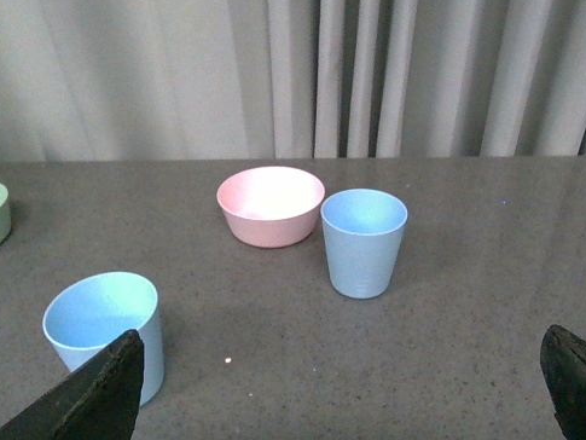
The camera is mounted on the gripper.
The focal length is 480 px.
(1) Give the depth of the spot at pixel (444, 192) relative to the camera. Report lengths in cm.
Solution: 61.3 centimeters
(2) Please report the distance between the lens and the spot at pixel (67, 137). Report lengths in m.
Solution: 0.716 meters
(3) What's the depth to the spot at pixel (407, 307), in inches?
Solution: 17.0 inches
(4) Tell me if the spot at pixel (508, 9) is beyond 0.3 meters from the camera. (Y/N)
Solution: Y
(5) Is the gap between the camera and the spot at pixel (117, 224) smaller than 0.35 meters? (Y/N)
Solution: N
